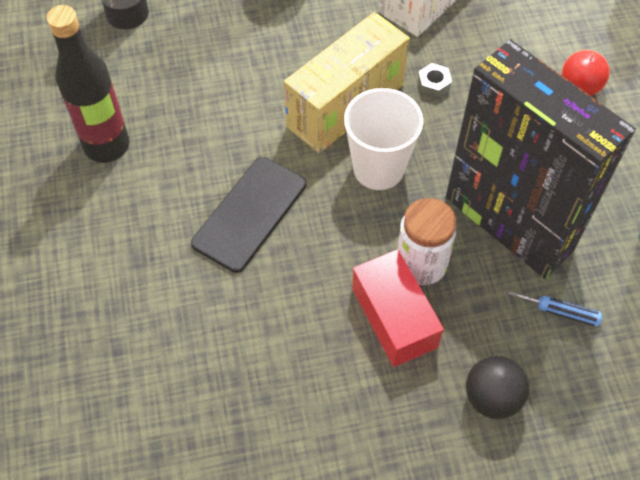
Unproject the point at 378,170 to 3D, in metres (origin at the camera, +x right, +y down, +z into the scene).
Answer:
(0.069, -0.083, 1.073)

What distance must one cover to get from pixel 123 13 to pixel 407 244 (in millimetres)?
533

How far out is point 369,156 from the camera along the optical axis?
104.6 cm

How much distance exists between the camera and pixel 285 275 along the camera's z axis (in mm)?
1064

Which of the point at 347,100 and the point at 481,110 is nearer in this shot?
the point at 481,110

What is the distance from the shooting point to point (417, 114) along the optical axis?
1.057m

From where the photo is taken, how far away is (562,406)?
0.985 metres

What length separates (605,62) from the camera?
3.803 feet

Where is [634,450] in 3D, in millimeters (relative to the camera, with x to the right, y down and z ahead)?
(334, 224, 961)

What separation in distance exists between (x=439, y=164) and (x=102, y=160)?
1.395ft

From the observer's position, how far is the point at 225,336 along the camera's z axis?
1.026 metres

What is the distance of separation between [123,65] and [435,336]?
571 millimetres

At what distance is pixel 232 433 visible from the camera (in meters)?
0.970

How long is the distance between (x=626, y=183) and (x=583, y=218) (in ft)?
0.600

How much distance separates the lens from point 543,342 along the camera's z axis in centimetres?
102.2

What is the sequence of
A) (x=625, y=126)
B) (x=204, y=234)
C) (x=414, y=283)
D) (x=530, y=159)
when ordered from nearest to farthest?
1. (x=625, y=126)
2. (x=530, y=159)
3. (x=414, y=283)
4. (x=204, y=234)

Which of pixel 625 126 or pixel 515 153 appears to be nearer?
pixel 625 126
